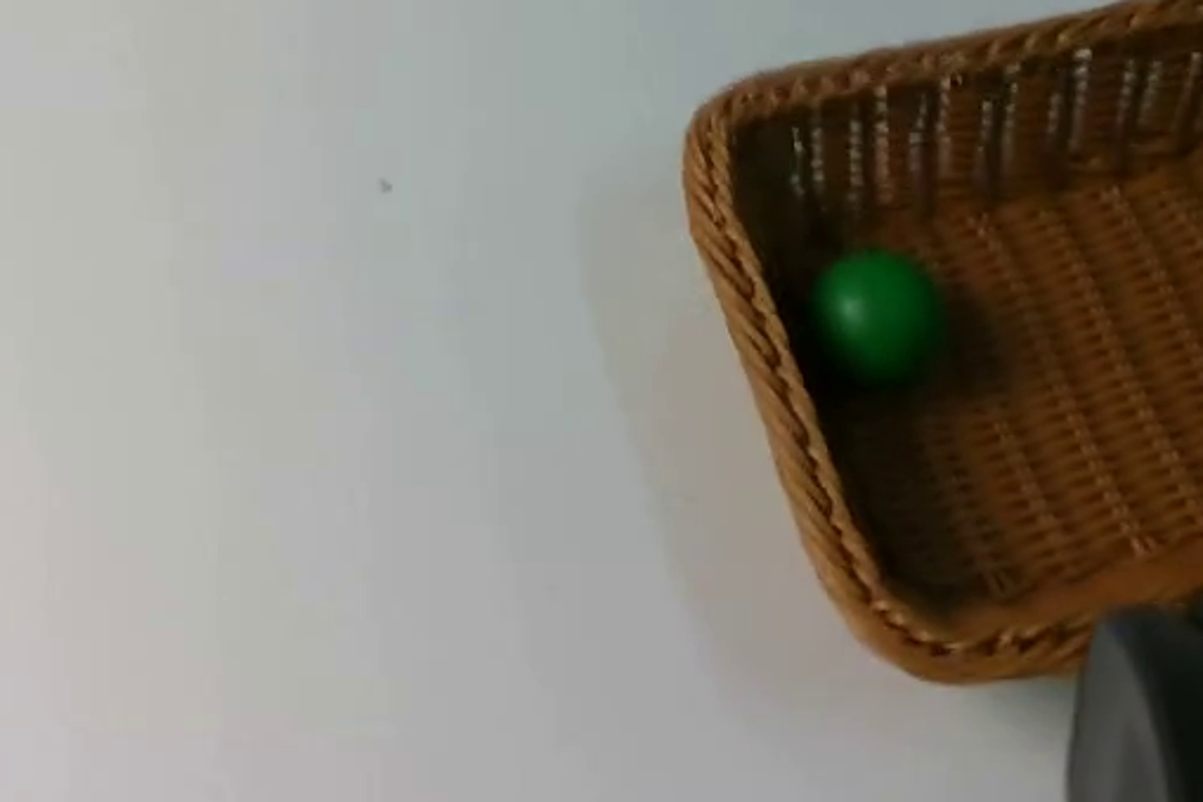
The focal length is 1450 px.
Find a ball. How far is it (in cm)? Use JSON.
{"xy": [875, 313], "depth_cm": 45.0}
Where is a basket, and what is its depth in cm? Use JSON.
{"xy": [745, 299], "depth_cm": 42.8}
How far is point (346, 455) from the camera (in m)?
0.461
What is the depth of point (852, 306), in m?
0.452
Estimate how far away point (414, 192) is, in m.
0.509
